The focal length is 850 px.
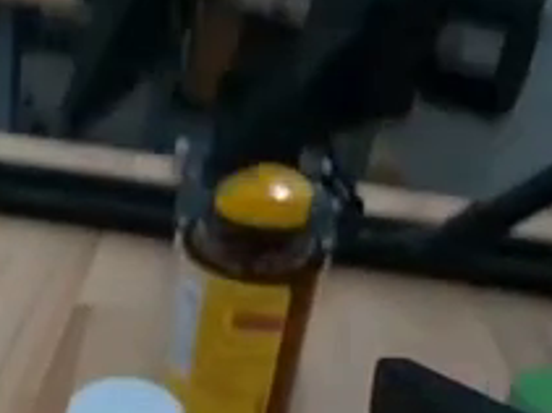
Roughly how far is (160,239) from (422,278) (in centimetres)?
20.3

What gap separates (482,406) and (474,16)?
204 millimetres

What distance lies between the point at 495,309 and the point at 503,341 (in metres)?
0.048

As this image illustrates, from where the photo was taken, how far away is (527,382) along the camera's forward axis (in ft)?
1.235

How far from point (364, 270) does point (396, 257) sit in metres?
0.025

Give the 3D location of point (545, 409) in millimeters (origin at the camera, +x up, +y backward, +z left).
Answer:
(-82, -358, -105)

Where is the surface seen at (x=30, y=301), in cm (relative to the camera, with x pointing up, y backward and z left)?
(-6.3, -53.8, 16.2)

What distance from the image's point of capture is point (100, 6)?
0.303 m

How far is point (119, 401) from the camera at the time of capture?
30.6cm

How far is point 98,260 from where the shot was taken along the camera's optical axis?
1.991ft

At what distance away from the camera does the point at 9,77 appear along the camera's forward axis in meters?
2.457

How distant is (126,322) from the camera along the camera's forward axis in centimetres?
53.7

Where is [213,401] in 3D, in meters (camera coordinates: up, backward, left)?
(-0.101, -0.436, 0.034)

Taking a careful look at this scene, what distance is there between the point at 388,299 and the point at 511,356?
92mm

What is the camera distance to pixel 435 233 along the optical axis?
0.682m

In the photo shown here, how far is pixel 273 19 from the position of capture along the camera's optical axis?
305 mm

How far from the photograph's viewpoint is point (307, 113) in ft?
0.904
